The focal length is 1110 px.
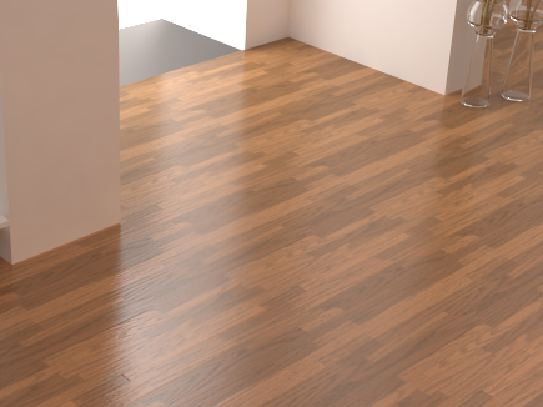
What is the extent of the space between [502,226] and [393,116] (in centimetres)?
112

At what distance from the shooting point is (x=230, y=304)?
387 centimetres

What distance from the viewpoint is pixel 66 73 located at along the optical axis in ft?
12.7

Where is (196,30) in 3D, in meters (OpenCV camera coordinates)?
(-0.44, -1.01, 6.39)

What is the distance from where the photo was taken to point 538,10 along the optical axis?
5.42m

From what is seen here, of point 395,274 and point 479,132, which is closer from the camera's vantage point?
point 395,274

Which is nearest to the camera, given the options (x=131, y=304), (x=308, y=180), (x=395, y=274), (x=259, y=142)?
(x=131, y=304)

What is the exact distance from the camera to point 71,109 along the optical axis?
395 cm

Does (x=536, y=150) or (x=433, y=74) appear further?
(x=433, y=74)

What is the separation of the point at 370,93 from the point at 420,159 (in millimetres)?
784

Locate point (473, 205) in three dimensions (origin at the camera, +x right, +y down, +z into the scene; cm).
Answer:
(84, 1, 463)

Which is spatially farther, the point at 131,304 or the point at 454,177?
the point at 454,177

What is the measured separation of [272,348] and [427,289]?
695mm

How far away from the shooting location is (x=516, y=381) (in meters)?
3.57

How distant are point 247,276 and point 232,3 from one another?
8.14 ft

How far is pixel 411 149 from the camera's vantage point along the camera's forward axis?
200 inches

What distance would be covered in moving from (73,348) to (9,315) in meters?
0.30

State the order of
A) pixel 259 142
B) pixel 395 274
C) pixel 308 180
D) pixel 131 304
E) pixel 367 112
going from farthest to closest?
1. pixel 367 112
2. pixel 259 142
3. pixel 308 180
4. pixel 395 274
5. pixel 131 304

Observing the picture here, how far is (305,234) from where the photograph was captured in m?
4.34

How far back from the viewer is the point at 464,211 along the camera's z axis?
4.57 metres

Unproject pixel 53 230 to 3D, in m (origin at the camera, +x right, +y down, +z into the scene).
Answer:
(-0.81, 0.10, 4.11)

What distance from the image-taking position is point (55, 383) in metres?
3.43

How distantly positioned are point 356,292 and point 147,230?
0.87 m
